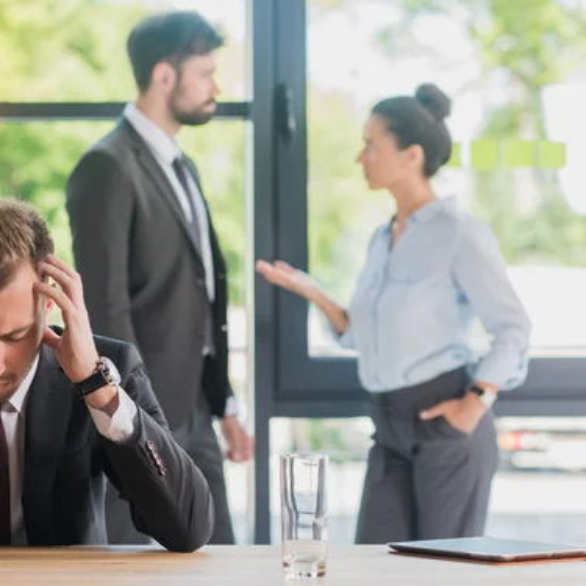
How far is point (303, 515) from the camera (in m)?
3.41
